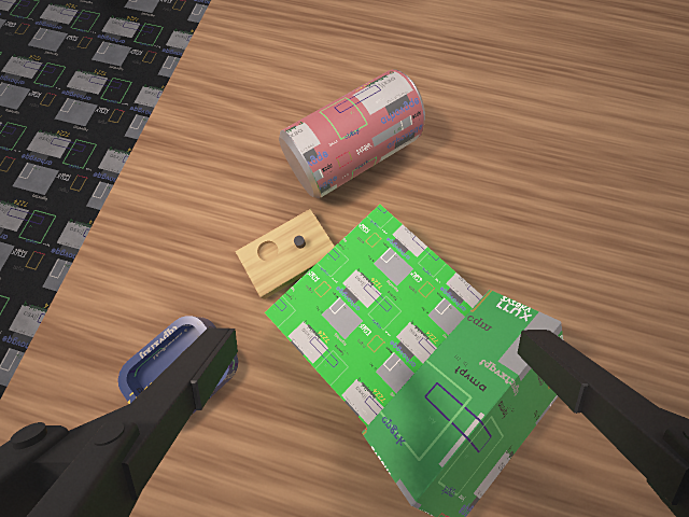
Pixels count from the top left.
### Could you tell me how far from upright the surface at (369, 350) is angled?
approx. 90°

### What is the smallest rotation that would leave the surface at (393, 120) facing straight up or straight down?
approx. 42°

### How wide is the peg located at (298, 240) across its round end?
approx. 0.4 inches

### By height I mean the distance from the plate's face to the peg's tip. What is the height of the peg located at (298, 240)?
approx. 0.4 inches

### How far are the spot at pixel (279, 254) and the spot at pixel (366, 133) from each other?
approx. 5.1 inches

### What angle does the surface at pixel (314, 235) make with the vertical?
approx. 90°

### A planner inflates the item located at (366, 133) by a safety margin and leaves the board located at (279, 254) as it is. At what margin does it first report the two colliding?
approx. 0.4 inches

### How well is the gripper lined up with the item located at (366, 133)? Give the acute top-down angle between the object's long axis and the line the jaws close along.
approx. 34°

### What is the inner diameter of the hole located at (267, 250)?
approx. 0.7 inches

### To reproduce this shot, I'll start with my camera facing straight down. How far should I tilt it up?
approx. 15°

